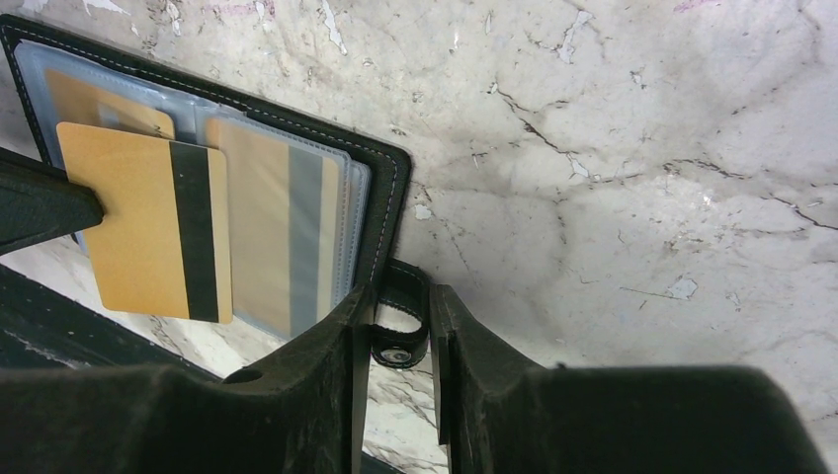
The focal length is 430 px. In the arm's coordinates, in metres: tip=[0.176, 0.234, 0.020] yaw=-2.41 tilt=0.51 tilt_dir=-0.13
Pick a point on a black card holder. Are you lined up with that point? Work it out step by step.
Black card holder: pixel (396, 278)
Spot straight below the gripper: (407, 285)
Error right in the picture ≈ -0.004 m
Error up in the picture ≈ 0.002 m
Picture right, in the arm's axes = (cos(yaw), sin(yaw)) = (cos(-2.41), sin(-2.41)) = (-0.744, -0.668)
Picture up, in the arm's axes = (-sin(yaw), cos(yaw)) = (0.668, -0.744)
Move = error right × picture right + error up × picture up = -0.004 × (-0.744, -0.668) + 0.002 × (0.668, -0.744) = (0.004, 0.001) m
Target = tip + move = (0.176, 0.234) + (0.004, 0.001) = (0.180, 0.235) m
Distance to move = √(0.004² + 0.001²) = 0.004 m
Lined up (within 0.02 m)? 0.004 < 0.02, so yes
